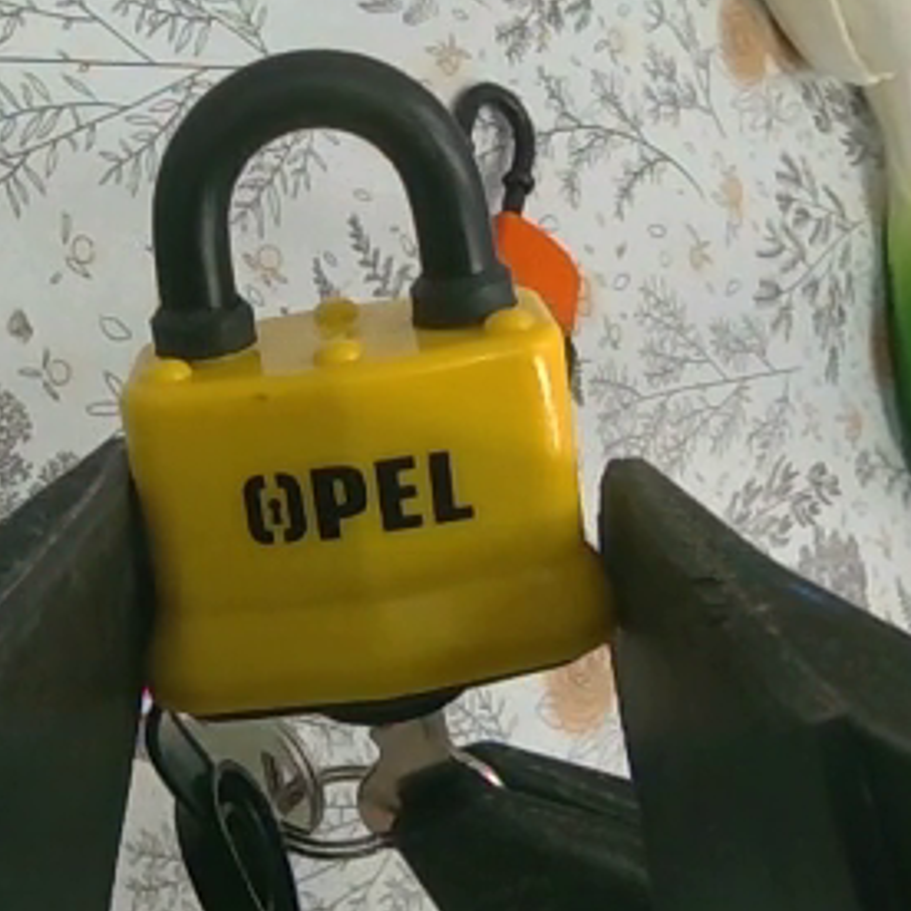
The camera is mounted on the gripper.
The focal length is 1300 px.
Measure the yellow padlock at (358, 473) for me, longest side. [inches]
Somewhere around 2.5 inches.
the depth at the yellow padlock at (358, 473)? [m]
Depth: 0.124 meters.
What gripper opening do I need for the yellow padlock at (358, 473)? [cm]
4.3 centimeters
